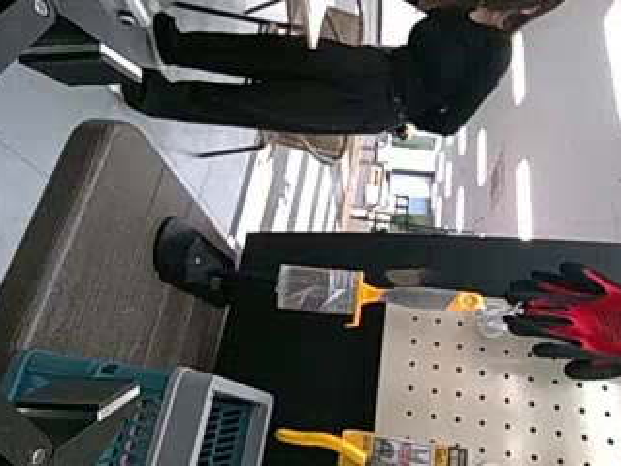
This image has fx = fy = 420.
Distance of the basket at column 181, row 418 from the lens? 308 millimetres
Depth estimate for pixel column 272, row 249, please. 709 millimetres
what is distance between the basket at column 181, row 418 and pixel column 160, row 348 228 millimetres
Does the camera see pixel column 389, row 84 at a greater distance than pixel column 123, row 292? yes
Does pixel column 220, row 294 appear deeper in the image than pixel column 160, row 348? yes
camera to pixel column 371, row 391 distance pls 562 millimetres
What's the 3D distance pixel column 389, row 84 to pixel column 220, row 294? 931 millimetres
